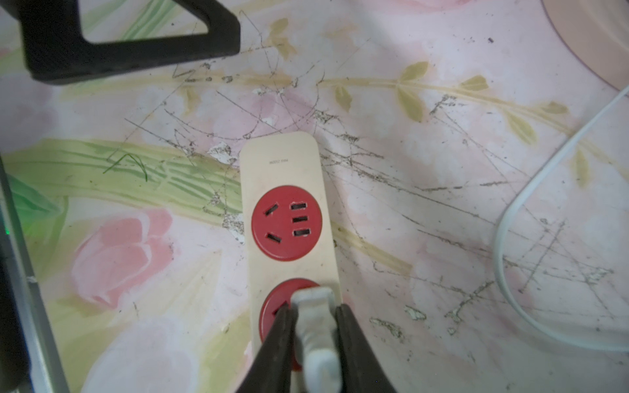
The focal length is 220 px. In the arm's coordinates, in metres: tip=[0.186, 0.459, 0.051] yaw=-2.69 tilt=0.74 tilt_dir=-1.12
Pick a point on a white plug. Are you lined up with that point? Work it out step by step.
White plug: pixel (315, 343)
Where the gripper would land, going straight down: (312, 317)
Offset right in the image ≈ 0.001 m
Offset up in the image ≈ -0.002 m
Image right, in the arm's axes = (cos(yaw), sin(yaw)) = (cos(-2.69), sin(-2.69)) = (-0.900, -0.436)
Image up, in the arm's axes = (-sin(yaw), cos(yaw)) = (0.436, -0.900)
Move = offset right × image right + offset up × image up = 0.001 × (-0.900, -0.436) + (-0.002) × (0.436, -0.900) = (-0.002, 0.001) m
Goal = tip + move = (0.186, 0.459) + (-0.002, 0.001) = (0.184, 0.460) m
Distance to move = √((-0.002)² + 0.001²) = 0.002 m
Lined up (within 0.02 m)? 0.002 < 0.02, so yes
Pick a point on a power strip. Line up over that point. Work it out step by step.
Power strip: pixel (282, 164)
Where the gripper would land, going straight down: (312, 317)
Offset right in the image ≈ -0.017 m
Offset up in the image ≈ 0.070 m
Image right, in the arm's axes = (cos(yaw), sin(yaw)) = (cos(-2.69), sin(-2.69)) = (-0.900, -0.436)
Image up, in the arm's axes = (-sin(yaw), cos(yaw)) = (0.436, -0.900)
Move = offset right × image right + offset up × image up = -0.017 × (-0.900, -0.436) + 0.070 × (0.436, -0.900) = (0.046, -0.056) m
Goal = tip + move = (0.186, 0.459) + (0.046, -0.056) = (0.232, 0.403) m
Distance to move = √(0.046² + (-0.056)²) = 0.072 m
Lined up before the move (within 0.02 m)? 0.072 ≥ 0.02, so no
